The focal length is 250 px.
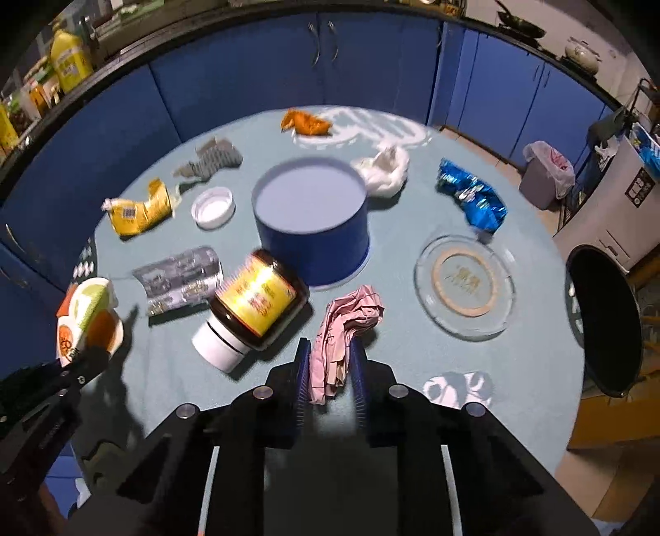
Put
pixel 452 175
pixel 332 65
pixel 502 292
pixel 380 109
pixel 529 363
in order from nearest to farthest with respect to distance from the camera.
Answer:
pixel 529 363, pixel 502 292, pixel 452 175, pixel 332 65, pixel 380 109

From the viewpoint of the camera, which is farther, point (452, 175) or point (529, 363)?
point (452, 175)

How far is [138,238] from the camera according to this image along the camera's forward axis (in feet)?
0.670

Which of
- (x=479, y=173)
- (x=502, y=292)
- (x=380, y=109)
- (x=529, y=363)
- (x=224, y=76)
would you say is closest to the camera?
(x=529, y=363)

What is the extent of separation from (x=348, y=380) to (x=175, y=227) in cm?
20.4

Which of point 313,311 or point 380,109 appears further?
point 380,109

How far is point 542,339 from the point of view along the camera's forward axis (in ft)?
0.473

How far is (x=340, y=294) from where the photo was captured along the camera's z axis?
0.169 m

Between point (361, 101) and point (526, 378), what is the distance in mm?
808

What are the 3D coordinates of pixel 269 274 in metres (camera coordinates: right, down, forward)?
(-0.031, -0.003, 0.128)

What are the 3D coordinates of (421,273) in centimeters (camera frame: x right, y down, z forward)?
(6.6, -0.4, 17.4)

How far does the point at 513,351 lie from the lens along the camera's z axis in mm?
143

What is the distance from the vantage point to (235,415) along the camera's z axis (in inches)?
2.47

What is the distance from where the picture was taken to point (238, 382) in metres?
0.143

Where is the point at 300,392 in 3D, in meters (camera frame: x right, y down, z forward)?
(-0.010, 0.039, 0.081)

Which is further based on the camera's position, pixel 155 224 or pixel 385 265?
pixel 155 224

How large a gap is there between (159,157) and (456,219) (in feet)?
1.522

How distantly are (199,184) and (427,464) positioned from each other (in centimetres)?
28.9

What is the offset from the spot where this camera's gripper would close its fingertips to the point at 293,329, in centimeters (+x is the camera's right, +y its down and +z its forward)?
(-2.4, -0.5, 3.0)

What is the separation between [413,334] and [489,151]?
1.629m

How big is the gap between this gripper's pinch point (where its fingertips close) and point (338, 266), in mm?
55

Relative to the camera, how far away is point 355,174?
0.153 m

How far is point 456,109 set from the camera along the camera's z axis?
3.750ft

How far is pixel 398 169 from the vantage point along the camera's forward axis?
0.199 metres

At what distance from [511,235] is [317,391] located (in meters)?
0.215

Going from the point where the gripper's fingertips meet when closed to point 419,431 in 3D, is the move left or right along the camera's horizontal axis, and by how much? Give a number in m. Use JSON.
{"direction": "right", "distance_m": 0.023}

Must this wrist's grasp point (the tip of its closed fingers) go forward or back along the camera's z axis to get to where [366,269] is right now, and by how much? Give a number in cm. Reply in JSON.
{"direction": "forward", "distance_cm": 4.8}
